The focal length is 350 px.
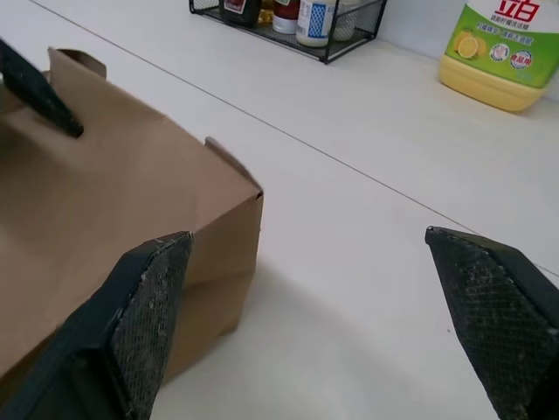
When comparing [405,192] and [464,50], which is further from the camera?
[464,50]

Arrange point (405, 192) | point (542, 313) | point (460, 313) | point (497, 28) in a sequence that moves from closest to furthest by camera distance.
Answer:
point (542, 313) → point (460, 313) → point (405, 192) → point (497, 28)

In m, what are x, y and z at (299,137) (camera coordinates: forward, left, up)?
(0.363, -0.025, 0.076)

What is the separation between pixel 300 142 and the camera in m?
0.358

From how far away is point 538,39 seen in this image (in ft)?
1.354

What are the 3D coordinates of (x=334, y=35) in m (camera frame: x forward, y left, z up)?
(0.570, -0.100, 0.290)

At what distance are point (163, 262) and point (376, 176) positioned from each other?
283 mm

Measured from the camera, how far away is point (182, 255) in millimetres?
95

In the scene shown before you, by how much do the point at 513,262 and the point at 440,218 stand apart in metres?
0.245

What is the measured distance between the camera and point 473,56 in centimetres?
46.5

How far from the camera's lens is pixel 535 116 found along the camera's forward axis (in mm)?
477

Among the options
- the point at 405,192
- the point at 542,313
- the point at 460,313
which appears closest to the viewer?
the point at 542,313

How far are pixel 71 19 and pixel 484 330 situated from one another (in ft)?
2.157

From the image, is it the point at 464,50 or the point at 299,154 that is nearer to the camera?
the point at 299,154

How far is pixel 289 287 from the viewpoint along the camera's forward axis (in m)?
0.224

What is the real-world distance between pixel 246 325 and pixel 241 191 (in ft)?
0.324

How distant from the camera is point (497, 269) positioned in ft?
0.233

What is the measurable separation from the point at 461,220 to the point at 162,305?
0.291 m

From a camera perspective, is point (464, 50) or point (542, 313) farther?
point (464, 50)

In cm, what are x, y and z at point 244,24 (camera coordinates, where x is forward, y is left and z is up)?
(57.7, 5.1, 31.1)

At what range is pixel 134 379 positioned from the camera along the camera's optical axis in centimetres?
6.3

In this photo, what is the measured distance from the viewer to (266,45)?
54.8cm

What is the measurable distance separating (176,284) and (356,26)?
0.664m
